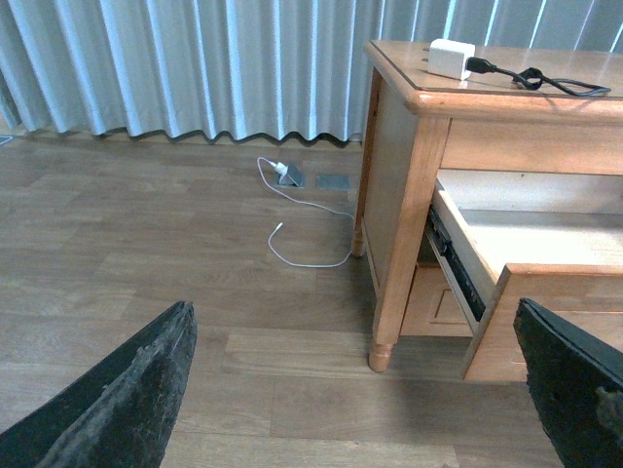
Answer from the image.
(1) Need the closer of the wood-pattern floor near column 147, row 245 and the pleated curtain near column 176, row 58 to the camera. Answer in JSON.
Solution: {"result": "wood-pattern floor"}
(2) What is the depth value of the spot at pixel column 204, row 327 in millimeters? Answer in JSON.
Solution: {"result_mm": 810}
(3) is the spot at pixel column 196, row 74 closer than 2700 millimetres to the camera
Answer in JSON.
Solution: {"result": true}
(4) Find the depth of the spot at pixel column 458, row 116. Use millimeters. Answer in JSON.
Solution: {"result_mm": 425}
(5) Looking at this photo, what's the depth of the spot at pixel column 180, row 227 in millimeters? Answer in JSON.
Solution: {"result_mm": 1110}
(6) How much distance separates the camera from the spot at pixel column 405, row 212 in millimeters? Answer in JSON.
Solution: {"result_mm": 507}
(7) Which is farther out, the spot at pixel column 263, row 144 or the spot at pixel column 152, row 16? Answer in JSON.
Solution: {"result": "spot at pixel column 263, row 144"}
